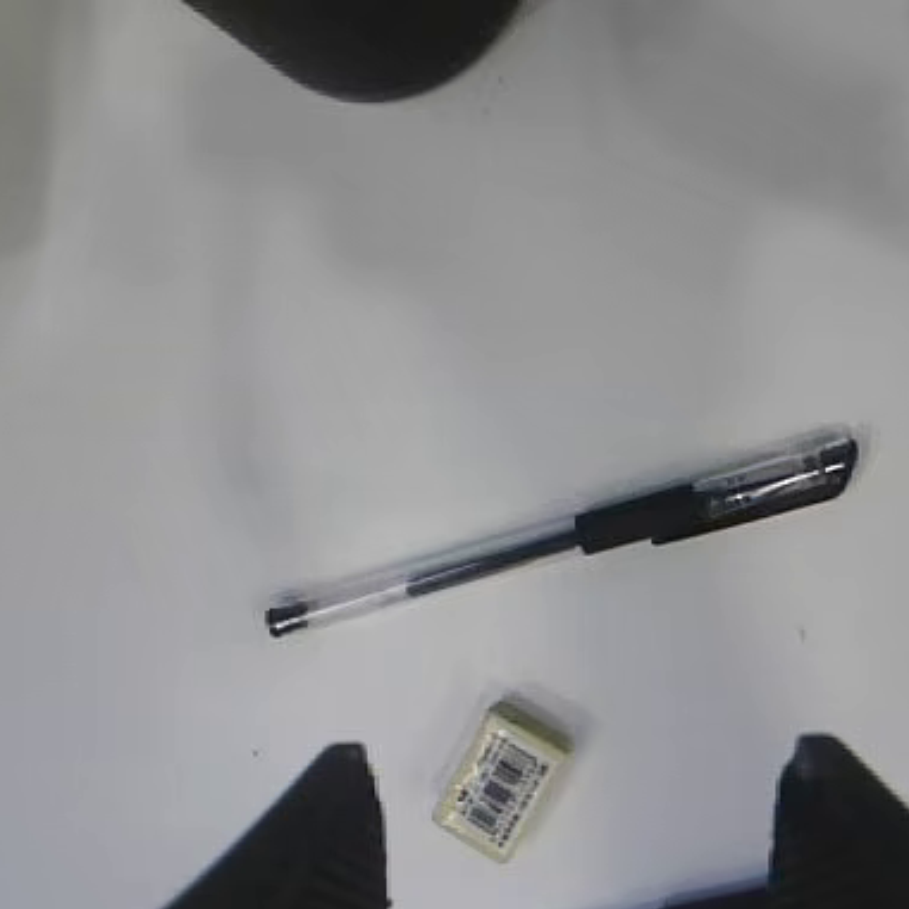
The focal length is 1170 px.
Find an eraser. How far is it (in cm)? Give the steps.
Location: (506, 776)
Opposite edges: (465, 840), (539, 712)
Apparent size = √((539 − 465)² + (840 − 712)²) = 148 px
Real size ≈ 3.5 cm
Depth = focal length × real size ÷ apparent size = 1170 × 3.5 ÷ 148 = 27.7 cm
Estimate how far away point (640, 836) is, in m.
0.290
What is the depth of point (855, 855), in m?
0.092
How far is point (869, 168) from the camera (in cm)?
26.8
